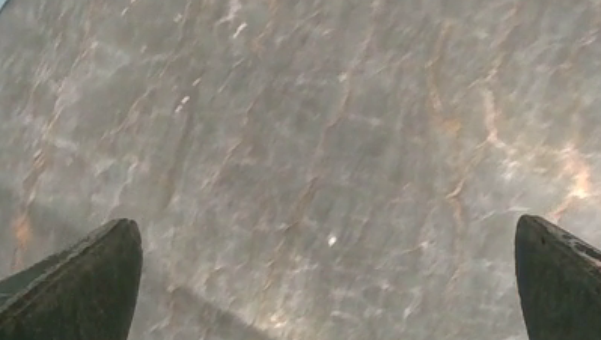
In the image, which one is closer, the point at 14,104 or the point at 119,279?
the point at 119,279

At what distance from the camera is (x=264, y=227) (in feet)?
1.38

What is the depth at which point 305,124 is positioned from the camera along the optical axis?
16.65 inches

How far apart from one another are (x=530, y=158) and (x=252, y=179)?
180 mm

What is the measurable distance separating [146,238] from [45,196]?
7.2 cm

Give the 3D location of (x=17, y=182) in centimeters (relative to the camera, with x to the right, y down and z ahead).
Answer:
(-18.3, 0.8, 43.2)

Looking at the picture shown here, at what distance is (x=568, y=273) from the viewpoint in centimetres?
11.2

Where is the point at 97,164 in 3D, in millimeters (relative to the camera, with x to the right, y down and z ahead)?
(-131, -4, 429)

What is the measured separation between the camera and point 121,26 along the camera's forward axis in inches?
17.15

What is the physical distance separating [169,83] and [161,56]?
0.02 meters

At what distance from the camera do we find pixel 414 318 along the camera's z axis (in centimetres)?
40.9

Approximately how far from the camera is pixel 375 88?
42.2 centimetres

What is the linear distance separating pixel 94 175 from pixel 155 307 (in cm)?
9.4

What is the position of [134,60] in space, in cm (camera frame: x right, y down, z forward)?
(-10.9, -7.2, 43.3)

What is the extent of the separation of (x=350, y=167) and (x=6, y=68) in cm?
23.7

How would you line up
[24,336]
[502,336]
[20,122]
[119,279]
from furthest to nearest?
[20,122] → [502,336] → [119,279] → [24,336]

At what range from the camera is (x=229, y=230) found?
16.56 inches

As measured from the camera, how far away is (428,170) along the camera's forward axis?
0.42 metres

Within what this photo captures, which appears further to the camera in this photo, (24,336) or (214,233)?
(214,233)

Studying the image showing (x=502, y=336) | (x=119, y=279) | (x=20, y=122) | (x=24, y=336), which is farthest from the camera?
(x=20, y=122)

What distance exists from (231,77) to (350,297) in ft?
0.53

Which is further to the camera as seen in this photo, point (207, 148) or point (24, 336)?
point (207, 148)

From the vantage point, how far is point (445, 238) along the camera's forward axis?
412 mm
